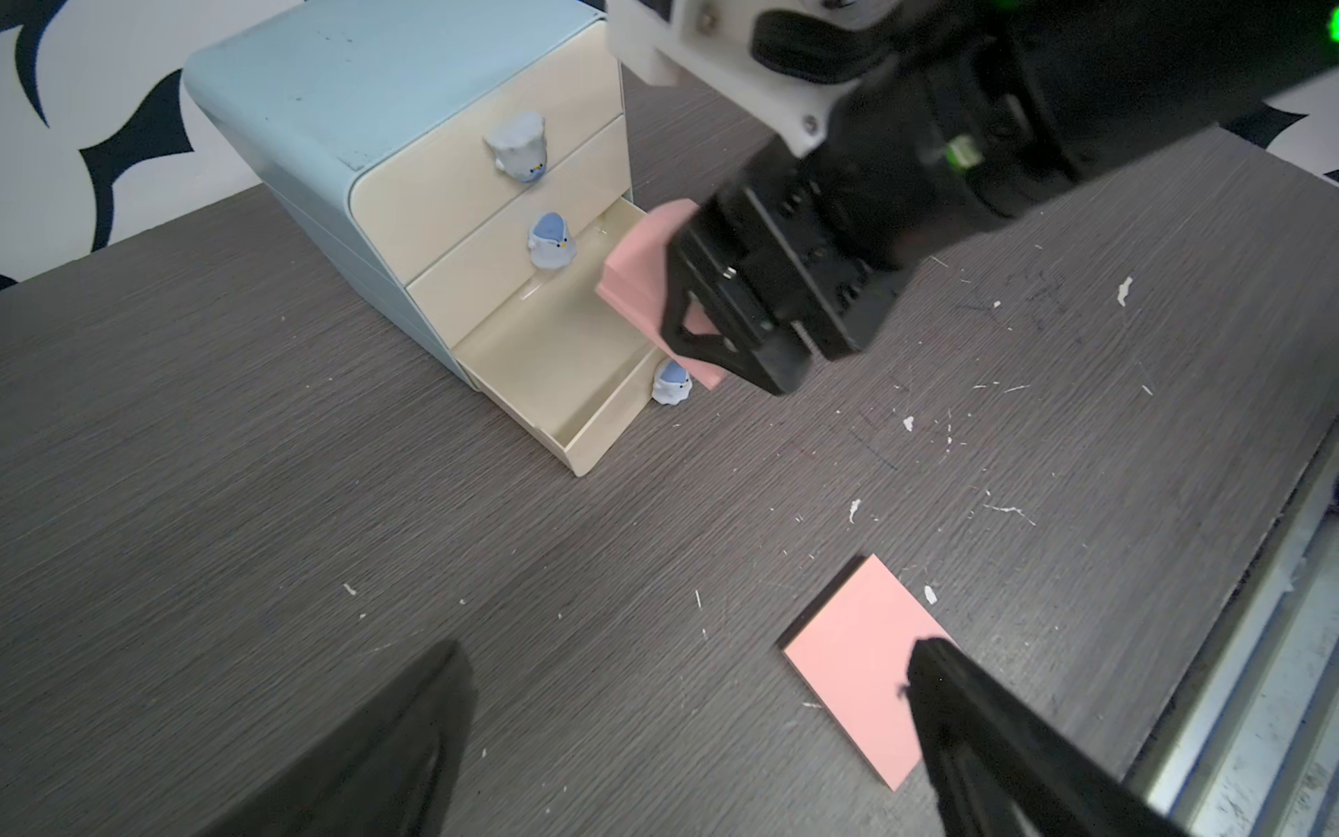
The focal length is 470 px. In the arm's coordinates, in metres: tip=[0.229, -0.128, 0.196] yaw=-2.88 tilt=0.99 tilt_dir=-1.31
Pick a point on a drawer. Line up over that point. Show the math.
Drawer: pixel (347, 95)
Spot straight below the gripper: (682, 681)
Error right in the picture: about -0.149 m
Error up in the picture: about 0.213 m
Picture right, in the arm's axes = (cos(yaw), sin(yaw)) = (cos(-2.88), sin(-2.88)) = (-0.966, -0.259)
Picture up, in the arm's axes = (-sin(yaw), cos(yaw)) = (0.259, -0.966)
Move = error right * picture right + error up * picture up = -0.149 * (-0.966, -0.259) + 0.213 * (0.259, -0.966) = (0.199, -0.167) m
Goal = tip + move = (0.229, -0.128) + (0.199, -0.167) = (0.428, -0.295) m
Length of the move = sqrt(0.199^2 + (-0.167)^2) = 0.260 m
Lined up already (within 0.02 m)? 0.260 >= 0.02, so no
